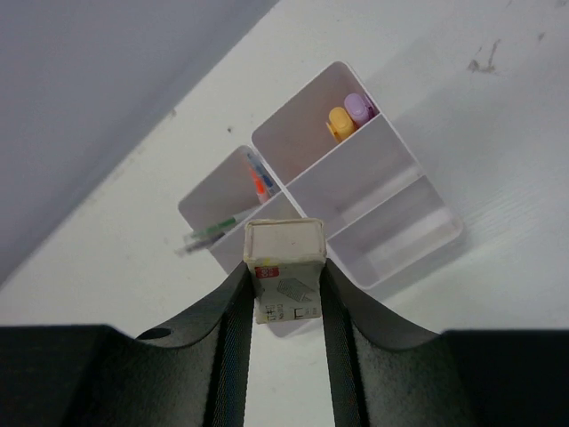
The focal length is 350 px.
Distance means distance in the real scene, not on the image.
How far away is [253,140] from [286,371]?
0.834 feet

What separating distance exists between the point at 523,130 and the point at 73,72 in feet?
1.774

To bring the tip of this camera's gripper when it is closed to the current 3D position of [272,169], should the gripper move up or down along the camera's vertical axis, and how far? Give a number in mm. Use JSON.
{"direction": "up", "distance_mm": 58}

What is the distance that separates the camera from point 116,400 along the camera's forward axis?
30mm

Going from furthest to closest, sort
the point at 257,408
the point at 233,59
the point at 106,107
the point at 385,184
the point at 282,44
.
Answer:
the point at 106,107 > the point at 233,59 > the point at 282,44 > the point at 385,184 > the point at 257,408

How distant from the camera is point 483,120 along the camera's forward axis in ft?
1.062

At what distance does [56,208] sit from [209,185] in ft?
1.754

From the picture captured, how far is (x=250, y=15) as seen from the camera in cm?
49.4

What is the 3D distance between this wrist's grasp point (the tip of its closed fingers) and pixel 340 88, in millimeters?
176

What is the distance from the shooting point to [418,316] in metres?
0.329

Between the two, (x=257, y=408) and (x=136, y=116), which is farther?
(x=136, y=116)

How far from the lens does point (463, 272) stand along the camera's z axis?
12.40 inches

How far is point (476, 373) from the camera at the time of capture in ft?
0.107

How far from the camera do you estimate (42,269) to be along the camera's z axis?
27.02 inches

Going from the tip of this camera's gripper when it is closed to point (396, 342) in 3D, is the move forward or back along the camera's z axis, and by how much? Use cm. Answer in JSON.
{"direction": "back", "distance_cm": 11.6}

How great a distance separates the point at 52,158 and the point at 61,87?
0.495 feet

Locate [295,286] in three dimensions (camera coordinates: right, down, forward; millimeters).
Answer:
(2, 26, 136)

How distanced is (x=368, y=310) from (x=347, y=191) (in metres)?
0.267

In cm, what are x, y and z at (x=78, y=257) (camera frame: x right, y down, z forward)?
(-38.6, 7.0, 62.8)

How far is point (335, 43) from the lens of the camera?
41.5cm

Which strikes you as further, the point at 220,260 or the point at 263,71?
the point at 263,71

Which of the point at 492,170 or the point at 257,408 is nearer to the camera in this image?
the point at 257,408

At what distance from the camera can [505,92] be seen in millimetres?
317

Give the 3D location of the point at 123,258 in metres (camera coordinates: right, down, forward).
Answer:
(-0.272, 0.064, 0.562)

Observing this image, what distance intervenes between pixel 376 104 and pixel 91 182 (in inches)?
22.83

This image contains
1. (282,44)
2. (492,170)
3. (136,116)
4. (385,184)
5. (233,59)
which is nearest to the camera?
(492,170)

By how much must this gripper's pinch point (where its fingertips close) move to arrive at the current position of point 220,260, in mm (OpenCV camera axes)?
(-65, 20, 174)
